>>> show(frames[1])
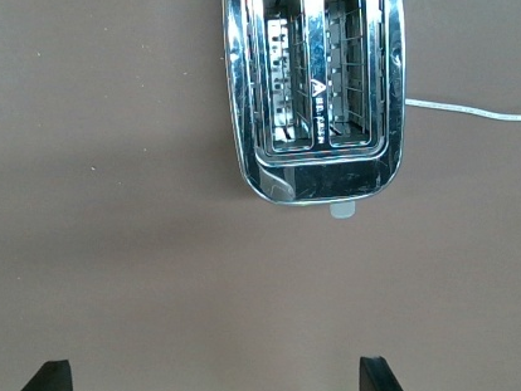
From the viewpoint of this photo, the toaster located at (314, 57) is 0.424 m away.
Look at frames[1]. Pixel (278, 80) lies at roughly 0.518 m from the camera.
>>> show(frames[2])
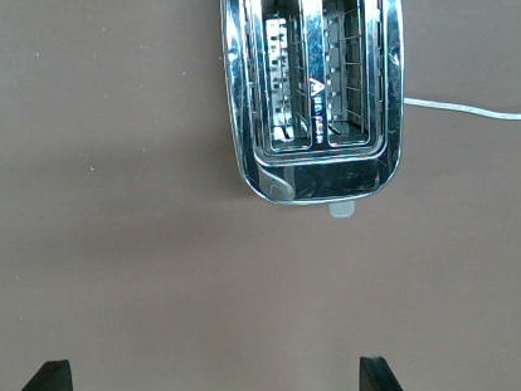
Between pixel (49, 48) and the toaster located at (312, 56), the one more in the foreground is the toaster located at (312, 56).
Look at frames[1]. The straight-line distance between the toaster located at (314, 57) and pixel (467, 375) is 0.537 m.
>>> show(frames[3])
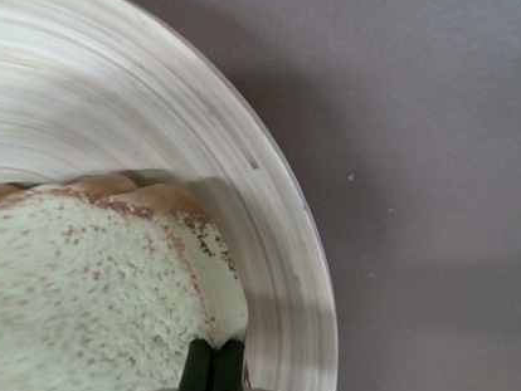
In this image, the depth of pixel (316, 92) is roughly 0.196 m.
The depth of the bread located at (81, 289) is 0.186 m.
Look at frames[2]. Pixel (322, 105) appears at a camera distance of 0.440 m.
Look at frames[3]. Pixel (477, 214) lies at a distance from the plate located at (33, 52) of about 0.184 m.
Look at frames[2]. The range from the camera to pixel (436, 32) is 0.584 m.
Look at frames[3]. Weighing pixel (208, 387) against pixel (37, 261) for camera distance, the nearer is pixel (208, 387).
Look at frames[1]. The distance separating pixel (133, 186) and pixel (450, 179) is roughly 0.411 m.
